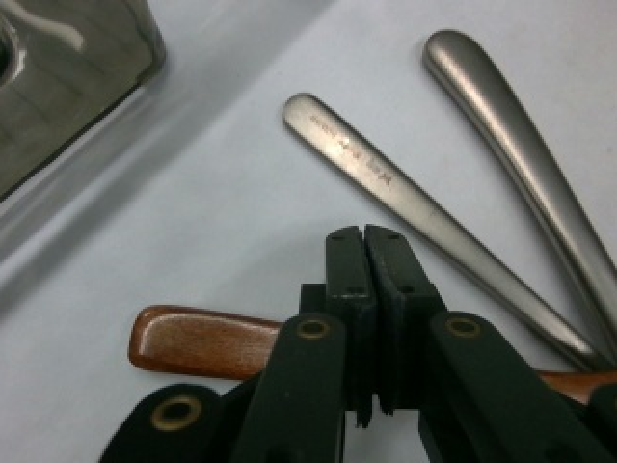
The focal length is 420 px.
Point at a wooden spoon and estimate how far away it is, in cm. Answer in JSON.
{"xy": [209, 344], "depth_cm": 10.1}
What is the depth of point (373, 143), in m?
0.123
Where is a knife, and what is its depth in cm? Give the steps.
Location: (421, 207)
Opposite edges: (288, 100), (600, 361)
Span in the image = sqrt((600 - 288)**2 + (361 - 100)**2) = 407 px
Physical span ~ 10.9 cm
Distance = focal length * physical span / span in the image = 420 * 10.9 / 407 = 11.2 cm
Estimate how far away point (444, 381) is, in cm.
6.0
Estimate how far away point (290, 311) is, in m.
0.108
